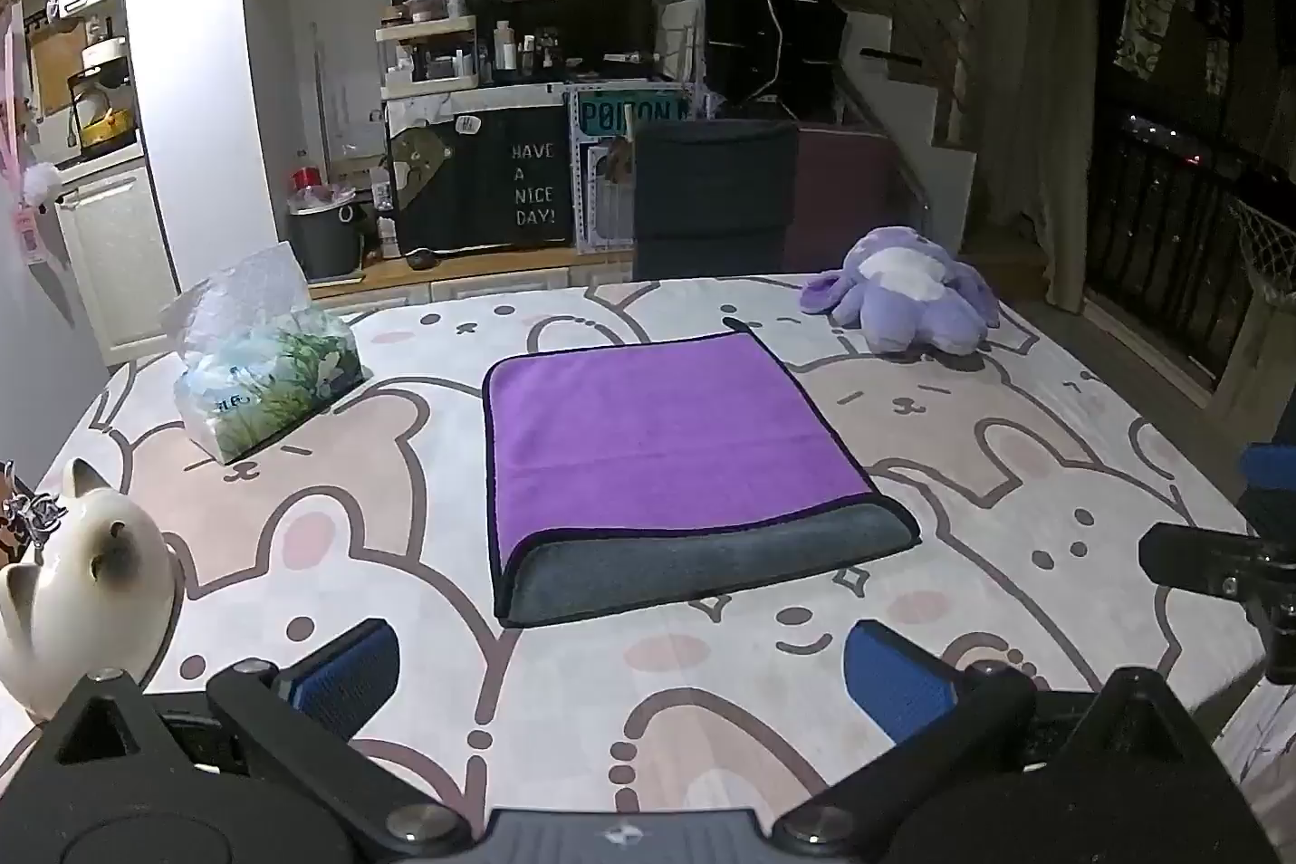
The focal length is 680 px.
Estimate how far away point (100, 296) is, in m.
1.958
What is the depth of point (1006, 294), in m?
2.672
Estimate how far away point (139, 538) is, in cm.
38.3
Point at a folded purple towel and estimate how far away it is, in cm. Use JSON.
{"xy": [669, 458], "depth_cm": 54.6}
